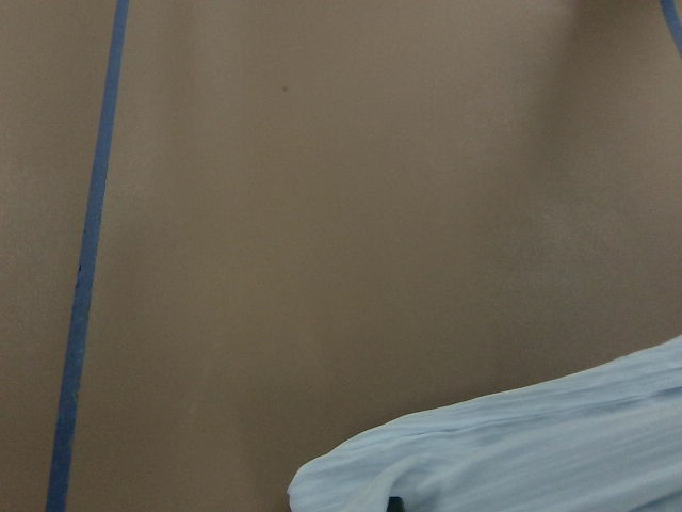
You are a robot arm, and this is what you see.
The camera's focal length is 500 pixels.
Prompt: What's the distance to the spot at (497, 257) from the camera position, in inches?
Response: Roughly 11.2 inches

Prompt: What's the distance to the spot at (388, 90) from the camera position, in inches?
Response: Roughly 13.2 inches

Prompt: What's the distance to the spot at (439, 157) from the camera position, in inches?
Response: Roughly 12.3 inches

